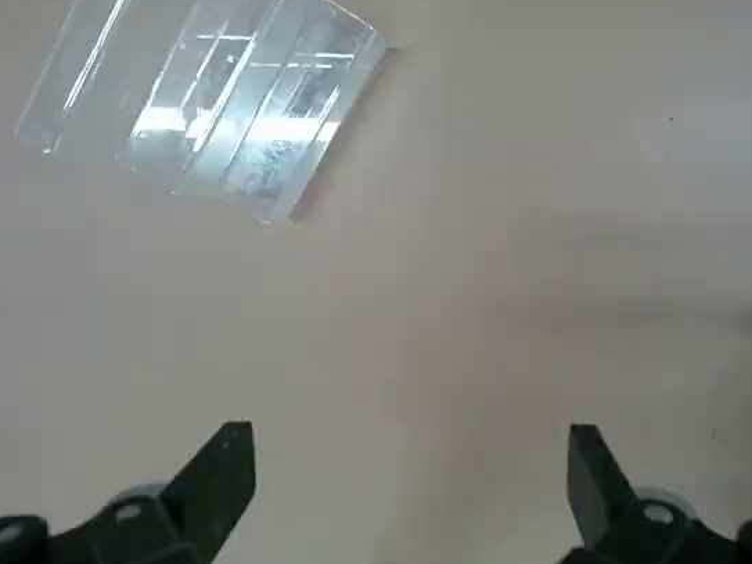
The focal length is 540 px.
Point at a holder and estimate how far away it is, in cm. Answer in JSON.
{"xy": [205, 85], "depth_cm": 59.7}
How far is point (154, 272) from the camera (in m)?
0.655
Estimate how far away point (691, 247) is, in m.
0.636
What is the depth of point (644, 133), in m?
0.616
